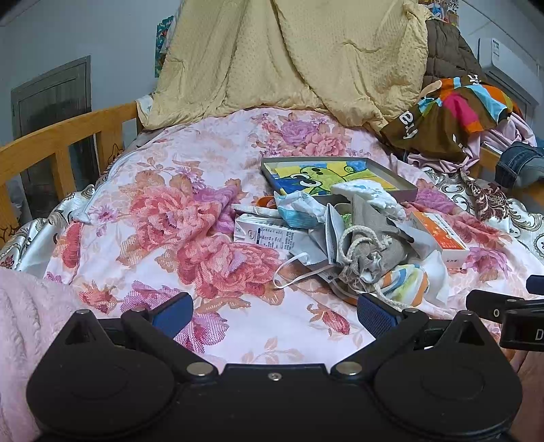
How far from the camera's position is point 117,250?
0.831 ft

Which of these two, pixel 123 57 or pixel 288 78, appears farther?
pixel 123 57

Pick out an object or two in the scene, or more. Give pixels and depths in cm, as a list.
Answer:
- white carton (268,234): 37.8 cm
- pouch (367,244): 26.8 cm
- face mask (299,210): 36.3 cm
- floral sheet (163,218): 31.2 cm

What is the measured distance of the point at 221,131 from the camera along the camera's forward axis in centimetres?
74.4

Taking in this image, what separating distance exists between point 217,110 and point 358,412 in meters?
0.943

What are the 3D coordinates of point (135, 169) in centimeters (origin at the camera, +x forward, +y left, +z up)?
(37.3, 23.5, 11.0)

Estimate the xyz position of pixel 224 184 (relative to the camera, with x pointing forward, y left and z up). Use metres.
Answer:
(0.497, 0.101, 0.100)

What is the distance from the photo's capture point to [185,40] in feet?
2.989

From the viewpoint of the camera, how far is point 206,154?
0.555m

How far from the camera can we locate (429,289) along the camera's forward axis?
0.982 feet

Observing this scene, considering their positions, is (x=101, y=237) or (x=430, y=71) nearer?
(x=101, y=237)

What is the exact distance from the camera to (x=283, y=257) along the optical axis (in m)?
0.342

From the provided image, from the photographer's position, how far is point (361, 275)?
0.814 ft

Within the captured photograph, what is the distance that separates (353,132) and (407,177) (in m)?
0.315

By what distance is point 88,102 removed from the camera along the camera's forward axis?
3.637 feet

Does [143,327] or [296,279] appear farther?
[296,279]

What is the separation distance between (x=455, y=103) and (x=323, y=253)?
2.489 ft

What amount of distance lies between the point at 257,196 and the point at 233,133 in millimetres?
352
